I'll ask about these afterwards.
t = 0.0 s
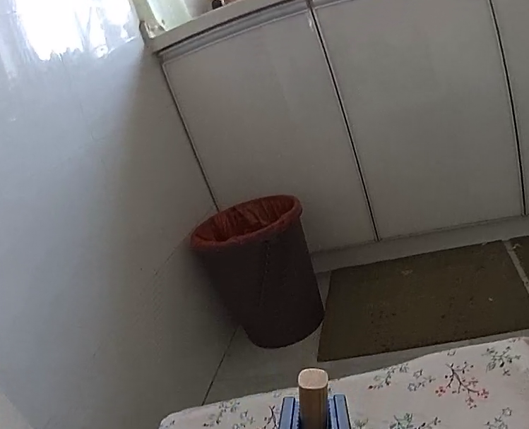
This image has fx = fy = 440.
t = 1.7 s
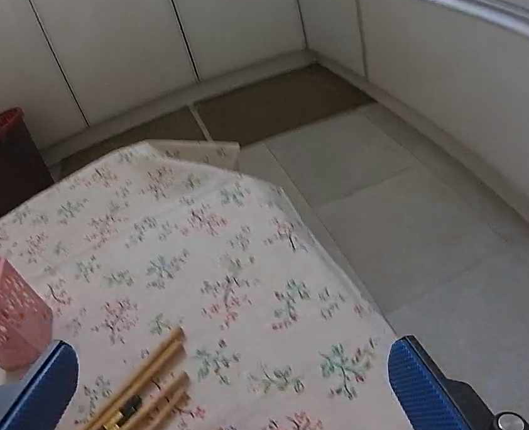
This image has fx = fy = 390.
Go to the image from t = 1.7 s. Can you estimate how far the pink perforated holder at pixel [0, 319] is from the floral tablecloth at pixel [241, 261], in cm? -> Best guess: 24.5 cm.
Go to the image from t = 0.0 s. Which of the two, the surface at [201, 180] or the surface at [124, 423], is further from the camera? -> The surface at [201, 180] is the farther one.
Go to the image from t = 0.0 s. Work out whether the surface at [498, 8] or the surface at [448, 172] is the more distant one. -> That's the surface at [448, 172].
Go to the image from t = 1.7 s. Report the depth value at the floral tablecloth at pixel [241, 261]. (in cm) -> It's roughly 38.9 cm from the lens.
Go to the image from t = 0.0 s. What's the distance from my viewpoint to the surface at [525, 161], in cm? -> 93.4 cm or so.
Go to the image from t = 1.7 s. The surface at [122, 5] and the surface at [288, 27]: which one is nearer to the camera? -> The surface at [122, 5] sits closer.
